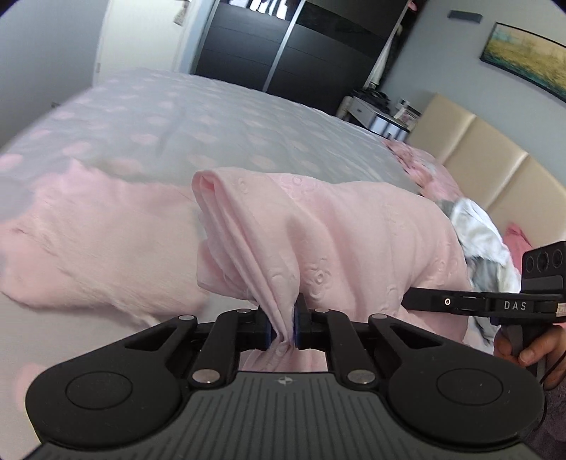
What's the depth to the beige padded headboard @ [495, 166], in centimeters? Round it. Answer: 109 cm
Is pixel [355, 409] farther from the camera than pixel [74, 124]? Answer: No
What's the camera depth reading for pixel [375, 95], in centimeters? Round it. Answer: 211 cm
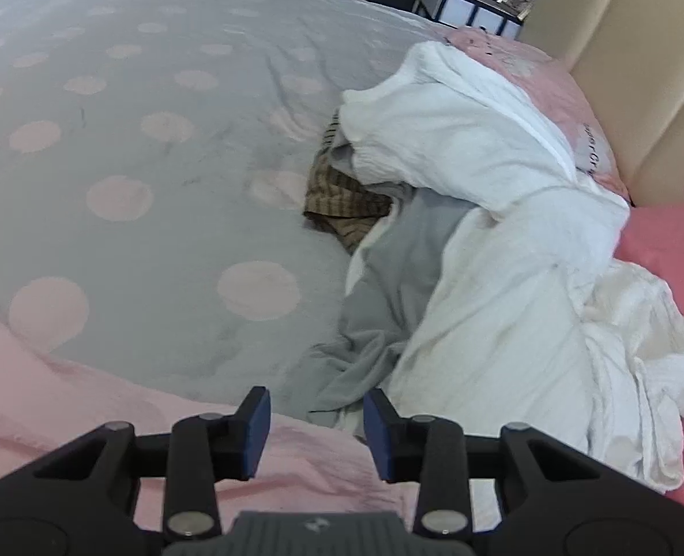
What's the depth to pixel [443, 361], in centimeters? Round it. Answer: 26 cm
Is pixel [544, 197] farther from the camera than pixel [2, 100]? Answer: No
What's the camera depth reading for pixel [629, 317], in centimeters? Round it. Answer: 38 cm
